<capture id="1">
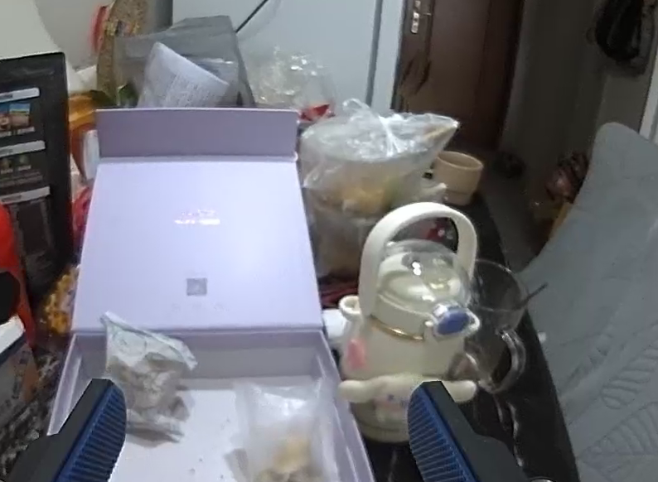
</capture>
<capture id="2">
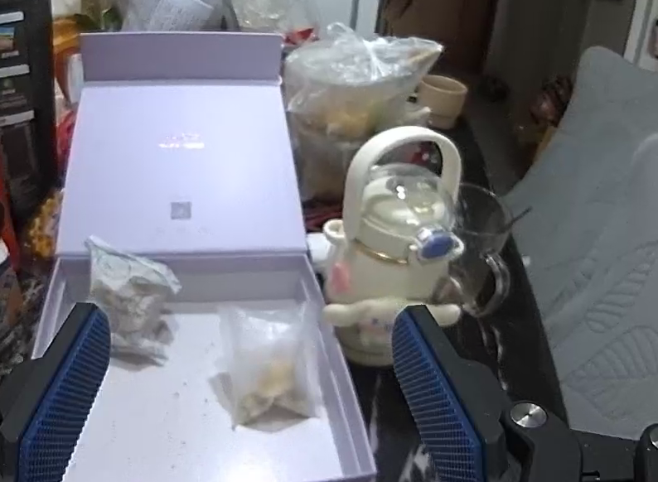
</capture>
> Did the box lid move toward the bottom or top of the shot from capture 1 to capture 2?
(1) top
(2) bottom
(1) top
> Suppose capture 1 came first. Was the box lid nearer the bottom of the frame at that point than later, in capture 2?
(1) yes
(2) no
(1) yes
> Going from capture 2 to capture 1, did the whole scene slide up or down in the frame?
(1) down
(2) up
(1) down
